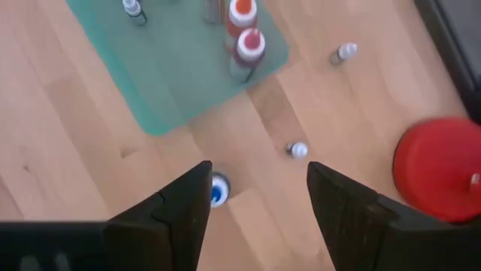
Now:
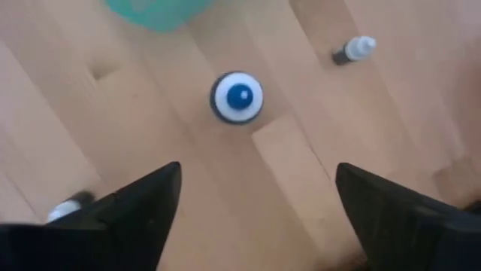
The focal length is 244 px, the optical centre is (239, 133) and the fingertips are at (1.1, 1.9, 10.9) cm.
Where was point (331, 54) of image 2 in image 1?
[285, 149]
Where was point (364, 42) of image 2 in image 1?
[301, 149]
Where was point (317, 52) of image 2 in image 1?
[276, 146]
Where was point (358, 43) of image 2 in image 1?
[298, 148]
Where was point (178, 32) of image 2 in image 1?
[181, 129]
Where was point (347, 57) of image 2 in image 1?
[293, 155]
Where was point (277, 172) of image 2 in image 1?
[244, 228]
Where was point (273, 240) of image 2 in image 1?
out of view
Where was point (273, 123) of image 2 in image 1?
[243, 193]
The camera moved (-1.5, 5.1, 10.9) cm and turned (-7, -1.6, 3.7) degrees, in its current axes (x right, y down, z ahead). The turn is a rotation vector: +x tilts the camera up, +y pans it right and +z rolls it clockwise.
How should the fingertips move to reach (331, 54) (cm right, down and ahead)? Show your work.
In image 1: (285, 149)
Lens distortion: small
With the camera's turn undone = (285, 149) rotated by (7, 1.6, -3.7) degrees = (292, 116)
Shift in y = 116 − 54 = 62 px
Pixels from centre = 116 − 133 = -17 px
Depth = (focal length × move down − pixels from centre × move ahead) / shift = (244 × 5.1 − (-17) × 10.9) / 62 = (1244.4 − (-185.3)) / 62 = 1429.7 / 62 = 23.1 cm
Right of the camera = (x − centre x) × depth / focal length = (331 − 239) × 23.1 / 244 = 8.7 cm
Down from the camera = (y − centre y) × depth / focal length = (54 − 133) × 23.1 / 244 = -7.5 cm
Offset = (right, down, depth) − fingertips = (8.7, -7.5, 23.1) − (1.1, 1.9, 10.9) = (7.6, -9.4, 12.2) cm
Would closing now pinch that exact spot? no
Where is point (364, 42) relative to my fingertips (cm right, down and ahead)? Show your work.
In image 1: (301, 149)
Lens distortion: small
With the camera's turn undone = (301, 149) rotated by (7, 1.6, -3.7) degrees = (308, 115)
Shift in y = 115 − 42 = 73 px
Pixels from centre = 115 − 133 = -18 px
Depth = (focal length × move down − pixels from centre × move ahead) / shift = (244 × 5.1 − (-18) × 10.9) / 73 = (1244.4 − (-196.2)) / 73 = 1440.6 / 73 = 19.7 cm
Right of the camera = (x − centre x) × depth / focal length = (364 − 239) × 19.7 / 244 = 10.1 cm
Down from the camera = (y − centre y) × depth / focal length = (42 − 133) × 19.7 / 244 = -7.3 cm
Offset = (right, down, depth) − fingertips = (10.1, -7.3, 19.7) − (1.1, 1.9, 10.9) = (9.0, -9.2, 8.8) cm
Would closing now pinch that exact spot? no
